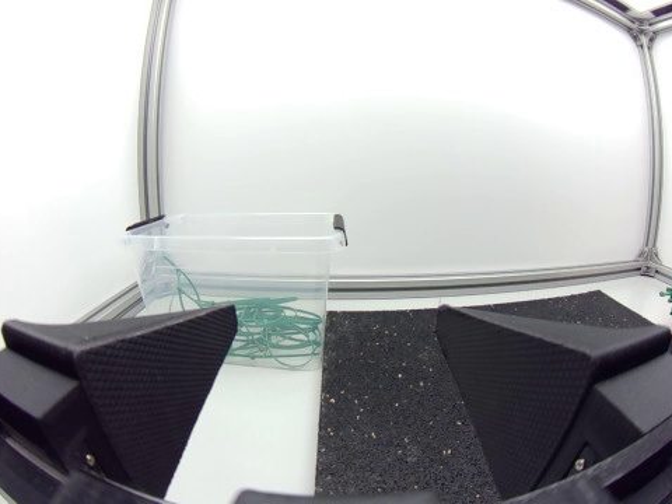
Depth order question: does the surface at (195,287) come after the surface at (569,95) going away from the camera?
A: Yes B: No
B
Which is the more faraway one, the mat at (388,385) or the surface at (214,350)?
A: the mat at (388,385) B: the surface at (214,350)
A
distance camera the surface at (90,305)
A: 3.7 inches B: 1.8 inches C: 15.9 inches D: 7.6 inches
C
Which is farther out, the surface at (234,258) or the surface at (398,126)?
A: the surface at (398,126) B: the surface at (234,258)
A
